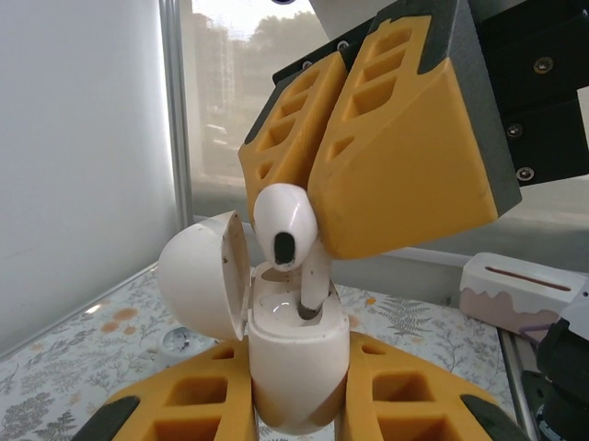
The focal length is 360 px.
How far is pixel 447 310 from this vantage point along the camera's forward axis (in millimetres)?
686

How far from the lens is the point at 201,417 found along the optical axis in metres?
0.057

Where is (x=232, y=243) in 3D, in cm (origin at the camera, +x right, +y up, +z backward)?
(-1.3, -0.5, -8.0)

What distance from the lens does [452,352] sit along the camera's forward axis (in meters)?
0.575

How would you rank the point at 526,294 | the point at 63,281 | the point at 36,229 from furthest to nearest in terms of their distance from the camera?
the point at 63,281
the point at 36,229
the point at 526,294

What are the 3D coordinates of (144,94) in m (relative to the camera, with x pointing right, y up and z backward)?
(-0.324, 0.280, -0.796)

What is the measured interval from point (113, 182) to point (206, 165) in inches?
9.47

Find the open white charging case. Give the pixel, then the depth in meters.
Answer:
[294,353], 0.063 meters

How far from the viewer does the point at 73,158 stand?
2.192 feet

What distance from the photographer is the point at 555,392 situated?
0.419 metres

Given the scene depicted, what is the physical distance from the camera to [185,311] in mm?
70

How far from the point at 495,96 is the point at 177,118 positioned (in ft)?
2.702

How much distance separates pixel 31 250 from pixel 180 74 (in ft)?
1.562

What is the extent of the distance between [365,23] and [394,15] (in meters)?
0.022

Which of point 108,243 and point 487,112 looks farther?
point 108,243

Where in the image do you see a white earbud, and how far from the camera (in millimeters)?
(283,221), 63 millimeters

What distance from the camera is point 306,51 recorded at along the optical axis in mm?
763

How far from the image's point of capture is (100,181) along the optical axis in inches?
28.80

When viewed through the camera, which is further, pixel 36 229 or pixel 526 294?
pixel 36 229
